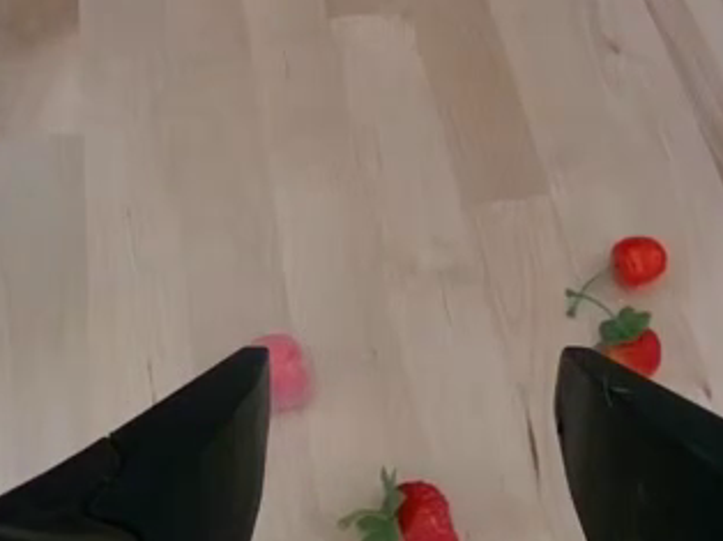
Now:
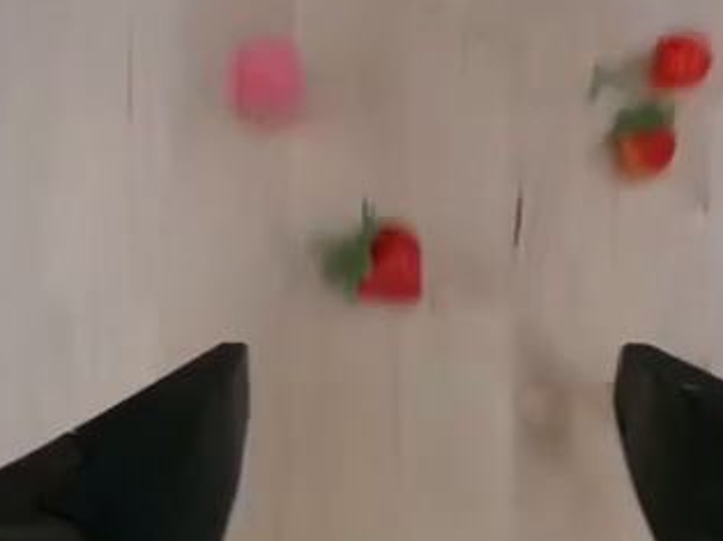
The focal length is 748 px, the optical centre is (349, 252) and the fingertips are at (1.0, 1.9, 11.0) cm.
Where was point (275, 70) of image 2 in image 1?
[280, 365]
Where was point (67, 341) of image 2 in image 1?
out of view
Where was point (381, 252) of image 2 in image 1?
[409, 513]
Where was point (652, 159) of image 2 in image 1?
[641, 360]
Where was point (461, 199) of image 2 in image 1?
[477, 437]
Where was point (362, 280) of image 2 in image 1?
out of view
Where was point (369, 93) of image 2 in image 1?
[369, 360]
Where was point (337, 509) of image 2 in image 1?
out of view
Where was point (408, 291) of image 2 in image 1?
out of view
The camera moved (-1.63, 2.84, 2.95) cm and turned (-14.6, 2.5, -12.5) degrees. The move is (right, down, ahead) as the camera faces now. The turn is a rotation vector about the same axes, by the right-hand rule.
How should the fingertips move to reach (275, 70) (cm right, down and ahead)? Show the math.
Match in image 1: (280, 365)
Lens distortion: small
Without the rotation = (280, 365) rotated by (14.6, -2.5, 12.5) degrees = (245, 154)
Disparity in y = 154 - 70 = 84 px
Pixels from centre = 154 - 252 = -98 px
Depth = (focal length * move down - pixels from centre * move ahead) / disparity = (748 * 2.84 - (-98) * 2.95) / 84 = (2124.32 - (-289.1)) / 84 = 2413.42 / 84 = 28.7 cm
Right of the camera = (x - centre x) * depth / focal length = (275 - 349) * 28.7 / 748 = -2.8 cm
Down from the camera = (y - centre y) * depth / focal length = (70 - 252) * 28.7 / 748 = -7.0 cm
From the fingertips = (right, down, depth) - fingertips = (-2.8, -7.0, 28.7) - (1.0, 1.9, 11.0) = (-3.8, -8.9, 17.7) cm
Between the fingers? no
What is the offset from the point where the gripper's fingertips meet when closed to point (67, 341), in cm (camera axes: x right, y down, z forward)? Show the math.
Match in image 1: out of view, so can't triangulate
Depth by eye ~ 28.0 cm
Right of the camera = (x - centre x) * depth / focal length = (67 - 349) * 28.0 / 748 = -10.6 cm
Down from the camera = (y - centre y) * depth / focal length = (341 - 252) * 28.0 / 748 = 3.3 cm
From the fingertips = (right, down, depth) - fingertips = (-10.6, 3.3, 28.0) - (1.0, 1.9, 11.0) = (-11.6, 1.4, 17.0) cm
Between the fingers? no
